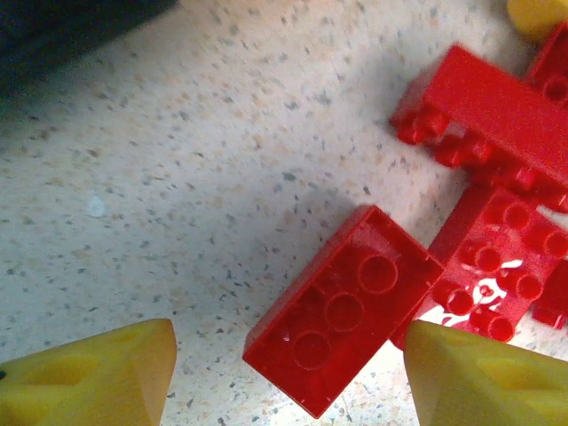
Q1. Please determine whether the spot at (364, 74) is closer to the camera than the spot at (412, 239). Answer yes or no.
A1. No

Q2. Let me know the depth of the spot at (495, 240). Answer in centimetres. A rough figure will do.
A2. 12cm

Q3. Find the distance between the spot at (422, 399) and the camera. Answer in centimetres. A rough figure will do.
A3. 8cm

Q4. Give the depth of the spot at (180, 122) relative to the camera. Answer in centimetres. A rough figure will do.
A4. 13cm

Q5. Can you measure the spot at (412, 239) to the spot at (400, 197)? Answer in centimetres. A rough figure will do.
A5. 3cm

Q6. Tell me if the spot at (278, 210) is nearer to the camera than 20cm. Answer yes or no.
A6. Yes

